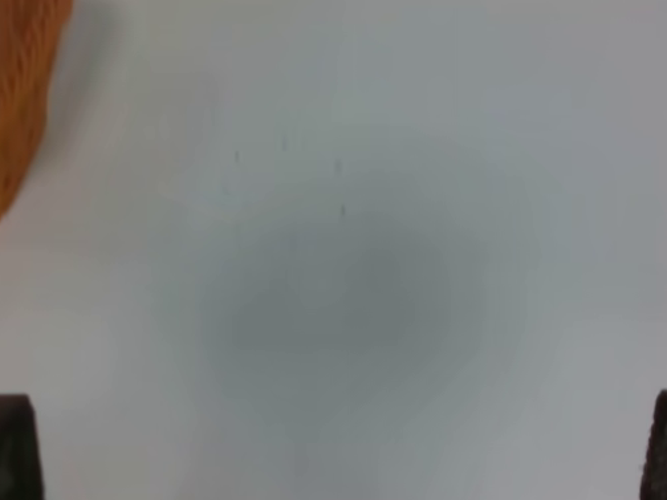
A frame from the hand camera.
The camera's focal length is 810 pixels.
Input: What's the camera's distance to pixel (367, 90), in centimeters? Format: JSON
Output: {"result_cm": 57.4}
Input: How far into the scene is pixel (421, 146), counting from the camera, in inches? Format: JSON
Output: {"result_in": 21.3}
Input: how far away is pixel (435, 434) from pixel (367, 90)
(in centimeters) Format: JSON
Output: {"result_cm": 26.4}
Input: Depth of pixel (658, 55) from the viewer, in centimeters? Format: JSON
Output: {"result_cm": 61.2}
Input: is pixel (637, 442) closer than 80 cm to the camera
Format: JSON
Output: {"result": true}
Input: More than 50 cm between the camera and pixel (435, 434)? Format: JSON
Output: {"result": false}
